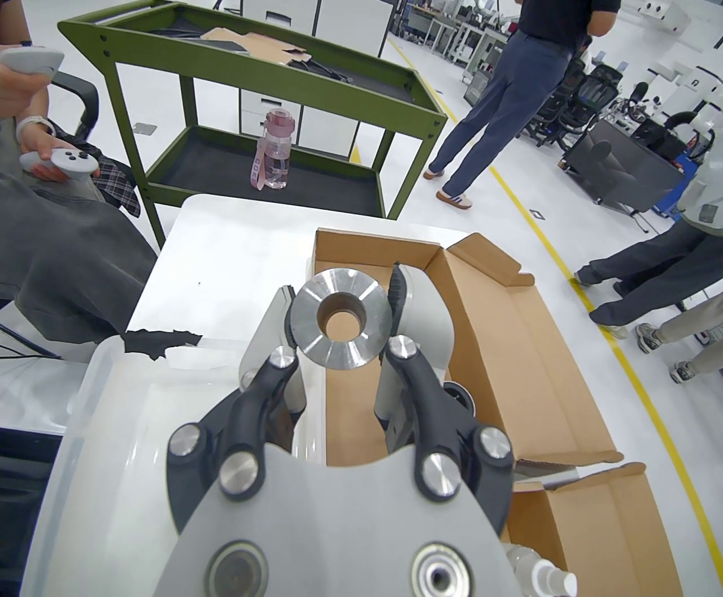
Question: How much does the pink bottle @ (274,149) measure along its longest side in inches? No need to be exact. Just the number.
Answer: 9

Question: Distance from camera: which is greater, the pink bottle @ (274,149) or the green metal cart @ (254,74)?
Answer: pink bottle

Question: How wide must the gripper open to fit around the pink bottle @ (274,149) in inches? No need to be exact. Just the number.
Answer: 4

